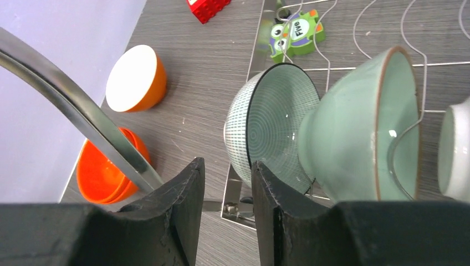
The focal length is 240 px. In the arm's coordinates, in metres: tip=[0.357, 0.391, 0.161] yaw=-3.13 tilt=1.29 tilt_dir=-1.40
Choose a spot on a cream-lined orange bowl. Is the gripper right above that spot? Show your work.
Cream-lined orange bowl: pixel (136, 85)
Spot straight below the gripper: (292, 193)
Offset right in the picture ≈ -0.220 m
Offset up in the picture ≈ 0.179 m
Picture right, in the arm's axes = (cos(yaw), sin(yaw)) = (cos(-3.13), sin(-3.13)) = (-1.000, -0.012)
Picture up, in the arm's axes = (-sin(yaw), cos(yaw)) = (0.012, -1.000)
Move = offset right * picture right + offset up * picture up = -0.220 * (-1.000, -0.012) + 0.179 * (0.012, -1.000) = (0.222, -0.176) m
Target = tip + move = (0.357, 0.391) + (0.222, -0.176) = (0.579, 0.215) m
Length of the move = sqrt(0.222^2 + (-0.176)^2) = 0.283 m
Lined up (within 0.02 m)? 0.283 >= 0.02, so no
